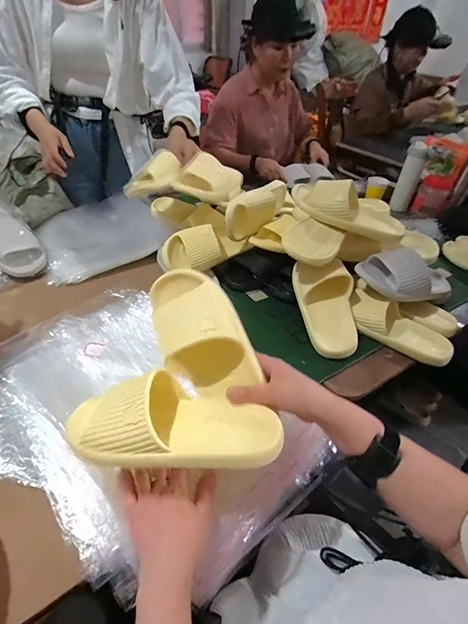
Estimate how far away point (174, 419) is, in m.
0.369
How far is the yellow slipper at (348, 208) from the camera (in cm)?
73.0
